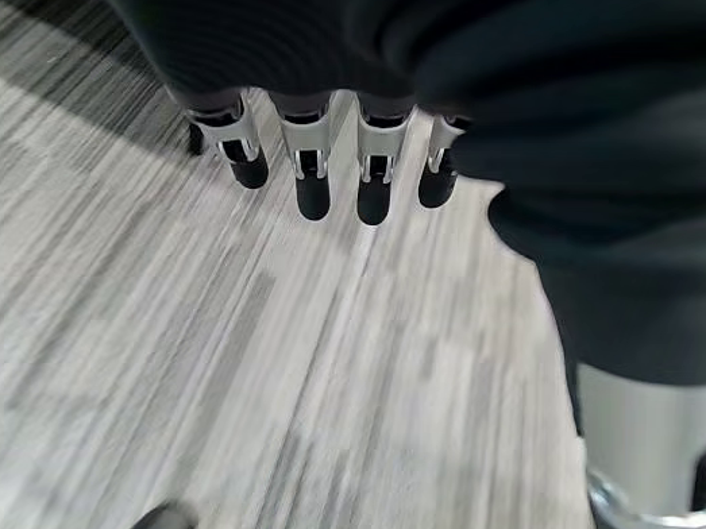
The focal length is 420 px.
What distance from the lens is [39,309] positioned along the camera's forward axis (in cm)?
53.8

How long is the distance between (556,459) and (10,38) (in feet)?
4.009

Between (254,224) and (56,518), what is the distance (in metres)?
0.470

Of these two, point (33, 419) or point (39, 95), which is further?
point (39, 95)

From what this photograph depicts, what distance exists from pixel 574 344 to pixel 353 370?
65.1 centimetres

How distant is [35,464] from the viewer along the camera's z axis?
0.472 metres

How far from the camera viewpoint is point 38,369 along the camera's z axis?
0.510 m

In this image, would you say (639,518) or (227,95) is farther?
(227,95)

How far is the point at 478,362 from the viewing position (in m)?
0.833

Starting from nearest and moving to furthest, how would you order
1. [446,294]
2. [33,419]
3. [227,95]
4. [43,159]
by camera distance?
[227,95]
[33,419]
[43,159]
[446,294]

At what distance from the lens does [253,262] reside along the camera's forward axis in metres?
0.700

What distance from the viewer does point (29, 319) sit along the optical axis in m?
0.528

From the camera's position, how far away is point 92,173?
64.5cm

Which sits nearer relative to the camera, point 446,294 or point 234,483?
point 234,483

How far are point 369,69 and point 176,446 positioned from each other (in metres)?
0.584

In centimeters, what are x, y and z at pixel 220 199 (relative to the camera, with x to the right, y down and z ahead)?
(-22.5, -11.1, 72.5)

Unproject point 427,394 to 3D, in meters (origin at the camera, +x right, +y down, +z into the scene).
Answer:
(0.133, 0.235, 0.749)

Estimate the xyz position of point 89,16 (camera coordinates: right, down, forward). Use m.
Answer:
(-0.467, -0.439, 0.771)

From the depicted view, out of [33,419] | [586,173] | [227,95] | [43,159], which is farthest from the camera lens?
[43,159]

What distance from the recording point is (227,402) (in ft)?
1.938

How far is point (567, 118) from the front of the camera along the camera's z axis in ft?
0.165

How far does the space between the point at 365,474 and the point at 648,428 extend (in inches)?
25.38

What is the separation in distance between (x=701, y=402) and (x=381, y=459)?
665 millimetres
